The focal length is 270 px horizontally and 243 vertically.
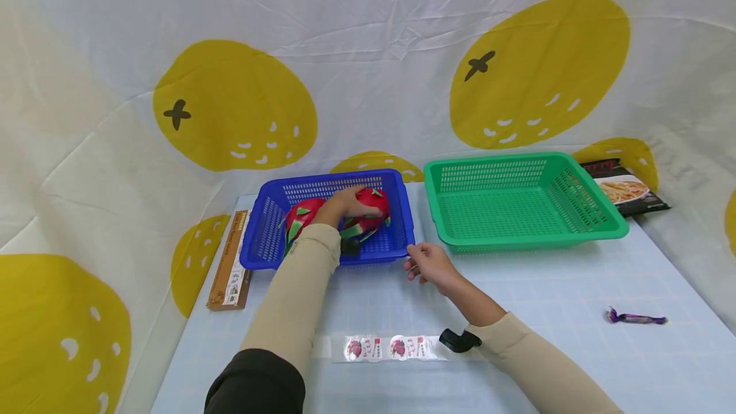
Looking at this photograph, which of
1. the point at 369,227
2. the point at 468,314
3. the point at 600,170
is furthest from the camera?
the point at 600,170

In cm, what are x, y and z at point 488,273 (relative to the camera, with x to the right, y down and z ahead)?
(25.7, 16.2, 57.3)

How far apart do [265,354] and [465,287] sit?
11.31 inches

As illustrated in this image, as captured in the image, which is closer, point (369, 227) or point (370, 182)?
point (369, 227)

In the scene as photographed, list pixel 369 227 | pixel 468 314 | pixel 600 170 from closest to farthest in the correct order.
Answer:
pixel 468 314 → pixel 369 227 → pixel 600 170

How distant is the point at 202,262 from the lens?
62.5cm

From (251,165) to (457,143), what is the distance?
541 mm

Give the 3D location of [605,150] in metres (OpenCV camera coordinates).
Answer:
(0.597, -0.156, 0.673)

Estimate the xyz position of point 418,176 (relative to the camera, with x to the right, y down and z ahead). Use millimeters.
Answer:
(137, -91, 738)

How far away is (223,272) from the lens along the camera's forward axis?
0.591 meters

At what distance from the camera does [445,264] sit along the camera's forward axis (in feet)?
1.462

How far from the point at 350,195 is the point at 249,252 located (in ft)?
0.790

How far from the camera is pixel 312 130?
2.083 ft

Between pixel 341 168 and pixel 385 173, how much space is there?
0.138m

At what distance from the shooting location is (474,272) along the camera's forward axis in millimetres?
578

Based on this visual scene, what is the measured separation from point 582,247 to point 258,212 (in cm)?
72.3

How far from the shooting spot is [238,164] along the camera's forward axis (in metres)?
0.706

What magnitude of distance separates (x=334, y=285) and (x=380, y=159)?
1.209 ft

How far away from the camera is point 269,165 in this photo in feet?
2.353

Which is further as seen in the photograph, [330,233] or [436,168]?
[436,168]

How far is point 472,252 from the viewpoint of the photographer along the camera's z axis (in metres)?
0.605

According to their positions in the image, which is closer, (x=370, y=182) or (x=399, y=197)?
(x=399, y=197)

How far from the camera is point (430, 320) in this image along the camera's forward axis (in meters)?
0.516
